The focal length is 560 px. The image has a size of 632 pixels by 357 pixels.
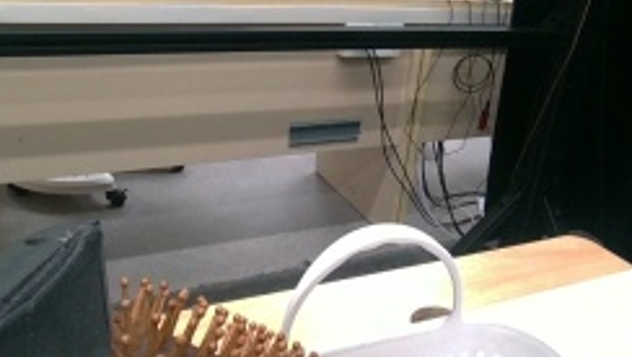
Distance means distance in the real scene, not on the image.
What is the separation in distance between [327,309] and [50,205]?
1611 mm

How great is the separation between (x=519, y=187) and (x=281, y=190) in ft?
2.942

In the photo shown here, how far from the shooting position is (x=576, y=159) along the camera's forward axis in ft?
4.686

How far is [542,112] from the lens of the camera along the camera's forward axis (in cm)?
136.7

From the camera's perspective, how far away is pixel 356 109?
1560 millimetres

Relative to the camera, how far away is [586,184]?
145.7 centimetres

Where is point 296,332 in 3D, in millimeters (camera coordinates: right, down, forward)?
(-15, 118, 426)

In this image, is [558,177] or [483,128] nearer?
[558,177]

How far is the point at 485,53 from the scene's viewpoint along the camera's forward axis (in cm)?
163.7

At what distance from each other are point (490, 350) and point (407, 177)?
1.465 meters

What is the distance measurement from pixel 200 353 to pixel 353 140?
1471 mm

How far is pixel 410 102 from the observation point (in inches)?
63.35

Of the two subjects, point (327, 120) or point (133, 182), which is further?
point (133, 182)

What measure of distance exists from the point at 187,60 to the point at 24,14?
1.144 feet

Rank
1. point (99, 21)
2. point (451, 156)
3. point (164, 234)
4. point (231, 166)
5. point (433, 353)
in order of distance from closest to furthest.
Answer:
point (433, 353)
point (99, 21)
point (164, 234)
point (451, 156)
point (231, 166)

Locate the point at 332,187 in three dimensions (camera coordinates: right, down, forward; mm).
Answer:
(63, 36, 2112)

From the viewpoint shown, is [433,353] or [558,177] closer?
[433,353]

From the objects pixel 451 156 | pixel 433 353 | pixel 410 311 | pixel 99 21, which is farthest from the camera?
pixel 451 156

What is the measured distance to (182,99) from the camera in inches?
53.59

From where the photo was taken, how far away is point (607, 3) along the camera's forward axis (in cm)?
127.7

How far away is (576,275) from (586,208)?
107.4 centimetres

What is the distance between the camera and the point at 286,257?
1.653 metres

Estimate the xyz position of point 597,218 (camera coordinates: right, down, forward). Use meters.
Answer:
(0.763, 0.110, 1.518)
